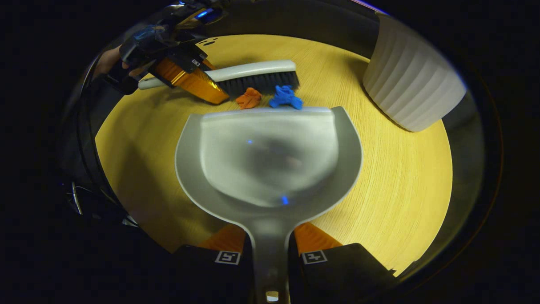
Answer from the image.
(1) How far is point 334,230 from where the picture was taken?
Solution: Looks like 13.4 cm.
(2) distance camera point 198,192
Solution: Around 12.3 cm.
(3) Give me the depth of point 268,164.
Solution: It's about 15.9 cm away.
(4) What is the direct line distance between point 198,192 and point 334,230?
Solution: Approximately 16.2 cm.
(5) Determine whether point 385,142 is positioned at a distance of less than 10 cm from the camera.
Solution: No.
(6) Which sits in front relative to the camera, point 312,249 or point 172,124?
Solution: Point 312,249.
